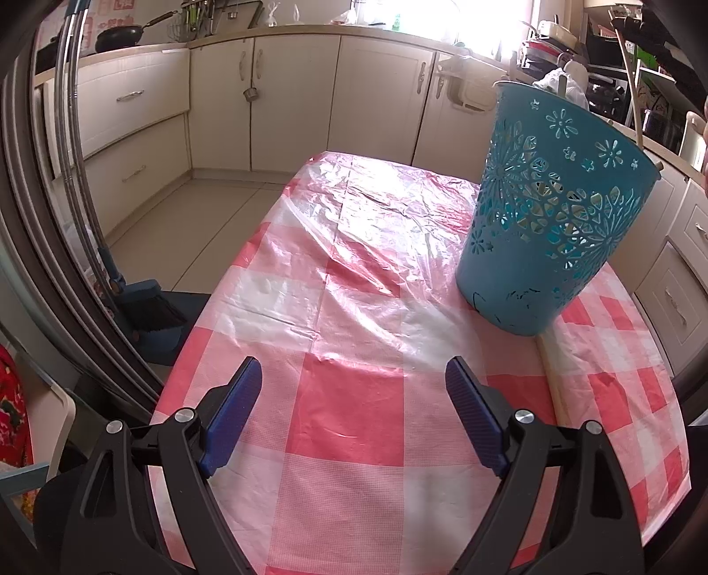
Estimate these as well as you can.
* **the teal cut-out basket at pixel (x=549, y=221) camera depth (centimeters):** 11.8
* **farther item, the red-and-white checked tablecloth at pixel (x=354, y=398) vs the surface at (x=249, y=468):** red-and-white checked tablecloth at pixel (x=354, y=398)
* **depth to the surface at (x=169, y=291) (centimeters):** 67.6
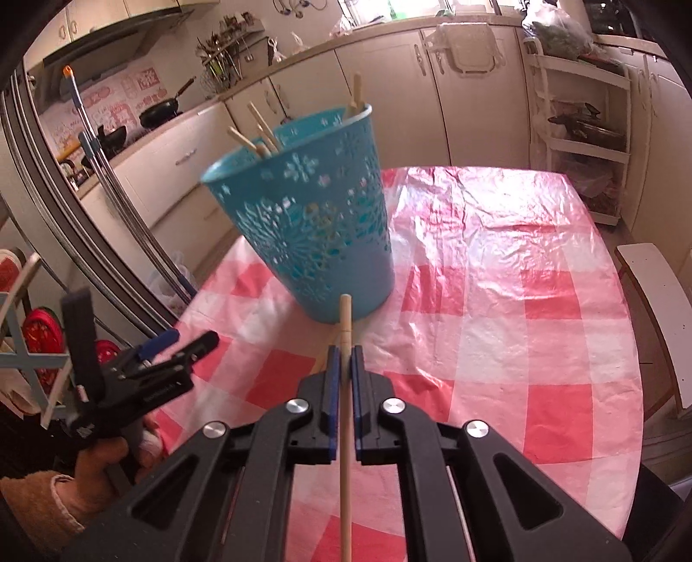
* **the blue perforated basket at pixel (x=311, y=225) camera depth (centimeters):** 15.5
* **farther item, the surface at (x=222, y=347) vs the red-and-white checked tabletop at pixel (x=497, y=311):** surface at (x=222, y=347)
* **depth to the surface at (x=545, y=412) (centimeters):** 12.4
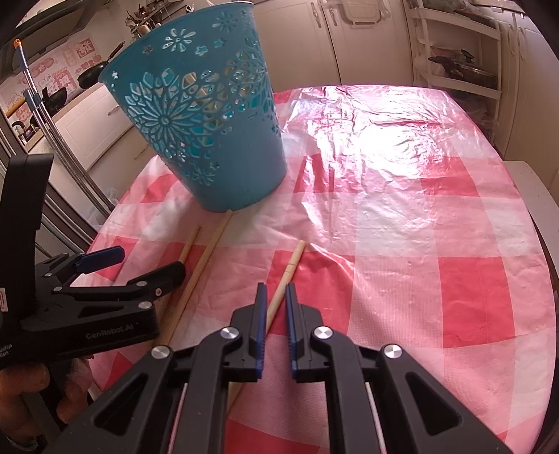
* **the checked tablecloth at pixel (x=422, y=229) camera depth (centimeters):** 12.8
* **farther item, the surface at (x=245, y=419) vs the teal cut-out basket at pixel (x=205, y=120):** teal cut-out basket at pixel (x=205, y=120)
* **depth to the surface at (x=394, y=68) (centimeters):** 73.1
